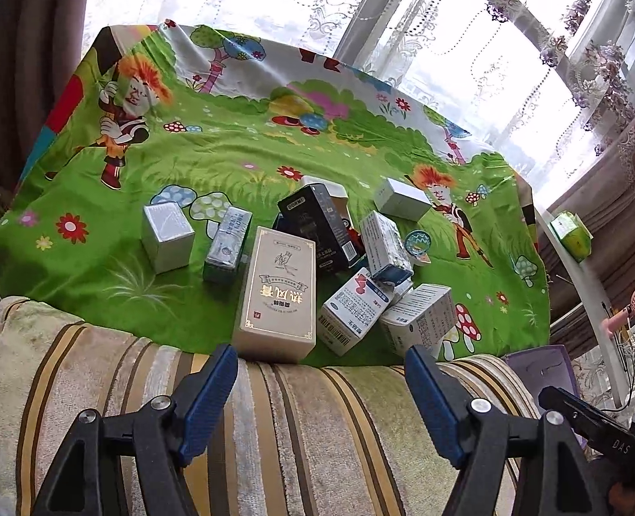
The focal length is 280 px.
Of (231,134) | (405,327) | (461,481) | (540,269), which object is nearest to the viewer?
(461,481)

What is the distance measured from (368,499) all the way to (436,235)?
0.41m

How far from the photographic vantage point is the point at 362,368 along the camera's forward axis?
0.685ft

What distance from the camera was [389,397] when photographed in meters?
0.16

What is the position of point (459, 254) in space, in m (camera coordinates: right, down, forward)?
(0.242, -0.009, 0.436)

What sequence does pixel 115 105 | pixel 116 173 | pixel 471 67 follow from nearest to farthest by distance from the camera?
pixel 116 173 → pixel 115 105 → pixel 471 67

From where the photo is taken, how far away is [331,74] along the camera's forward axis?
54.0 centimetres

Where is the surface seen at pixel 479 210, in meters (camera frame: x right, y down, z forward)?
(0.345, -0.104, 0.522)

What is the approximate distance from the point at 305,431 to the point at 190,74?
561mm

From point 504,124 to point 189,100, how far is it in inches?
33.25

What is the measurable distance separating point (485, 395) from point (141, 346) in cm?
25.5

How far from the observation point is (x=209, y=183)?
30.3 cm

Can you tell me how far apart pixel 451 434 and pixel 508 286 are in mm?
495

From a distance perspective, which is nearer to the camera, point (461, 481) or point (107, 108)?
point (461, 481)

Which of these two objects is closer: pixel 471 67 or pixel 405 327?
pixel 405 327

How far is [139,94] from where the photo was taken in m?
0.30

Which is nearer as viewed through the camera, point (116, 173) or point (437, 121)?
point (116, 173)

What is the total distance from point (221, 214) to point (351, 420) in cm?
23.4

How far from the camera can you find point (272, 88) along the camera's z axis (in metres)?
0.48

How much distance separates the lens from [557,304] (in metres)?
1.02

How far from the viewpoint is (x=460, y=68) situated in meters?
0.56

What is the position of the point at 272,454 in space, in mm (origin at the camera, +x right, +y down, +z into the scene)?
(-21, 90, 105)

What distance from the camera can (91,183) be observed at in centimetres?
21.1
